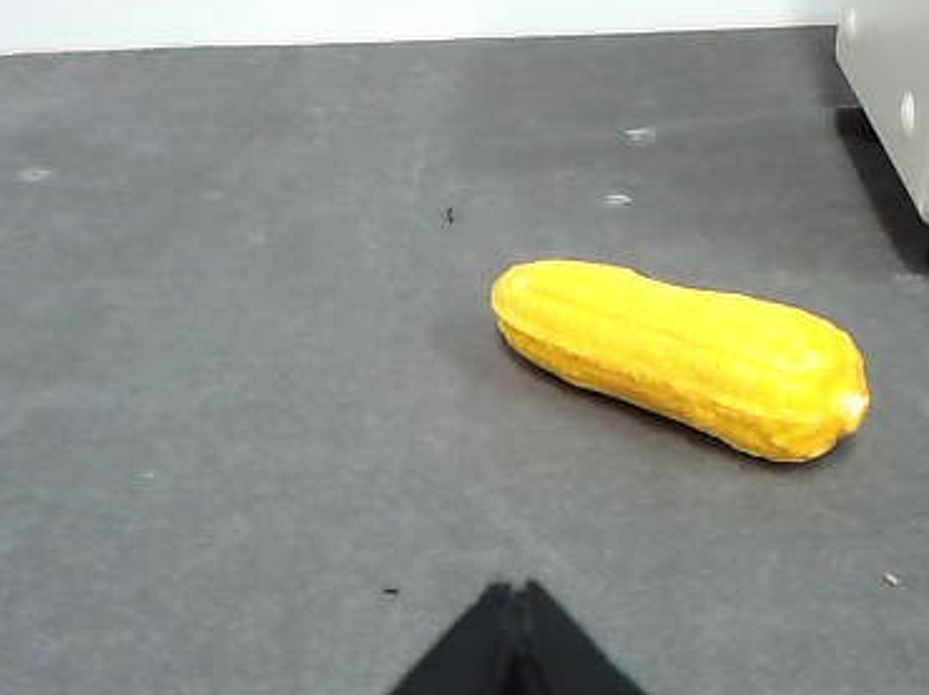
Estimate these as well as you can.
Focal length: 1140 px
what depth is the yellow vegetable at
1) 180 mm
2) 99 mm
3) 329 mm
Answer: 3
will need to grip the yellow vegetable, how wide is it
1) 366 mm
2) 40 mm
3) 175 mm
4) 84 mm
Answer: 2
